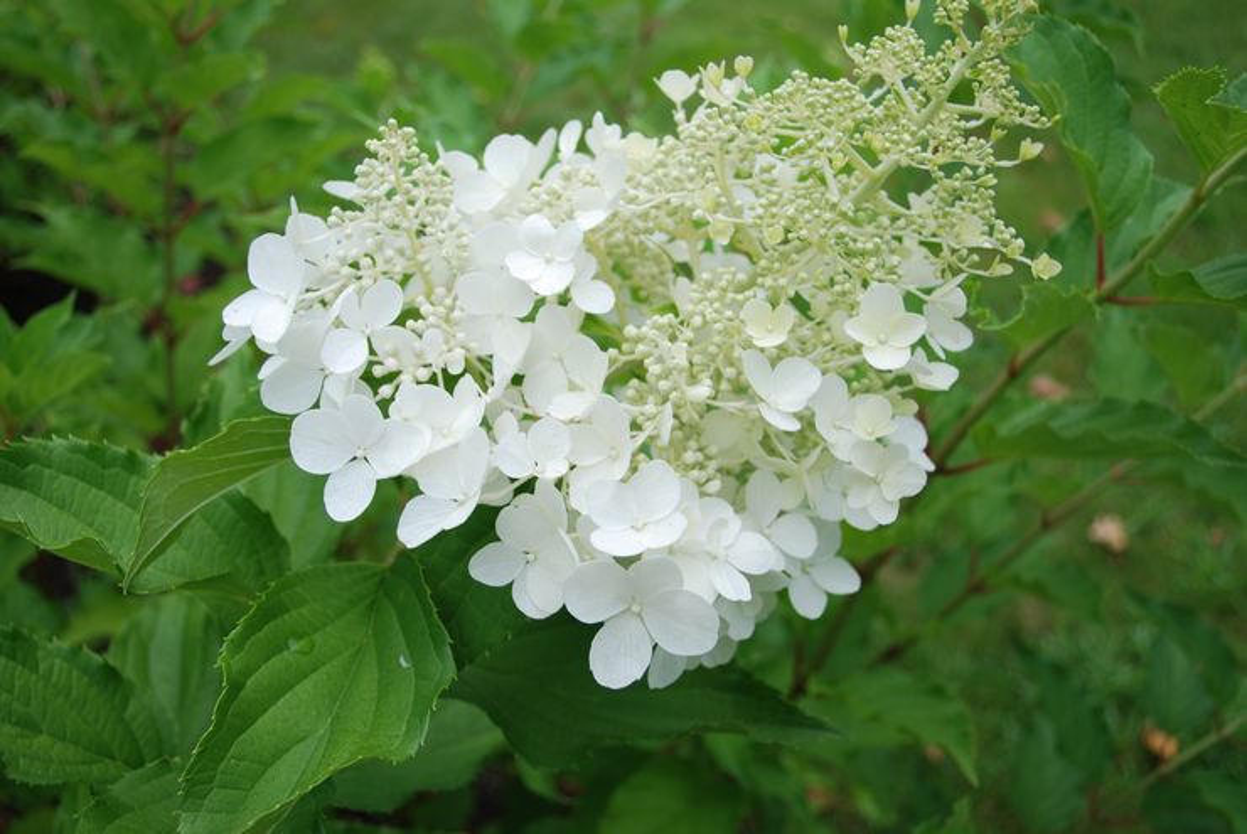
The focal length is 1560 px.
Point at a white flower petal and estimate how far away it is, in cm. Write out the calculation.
Location: (620, 651)
Edges: (605, 686), (636, 615)
Apparent size = sqrt((636 - 605)**2 + (686 - 615)**2) = 77 px
Actual size ~ 1.6 cm
Depth = focal length * actual size / apparent size = 1560 * 1.6 / 77 = 32.4 cm
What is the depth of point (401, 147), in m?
0.345
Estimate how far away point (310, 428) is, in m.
0.329
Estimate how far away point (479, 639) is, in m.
0.351
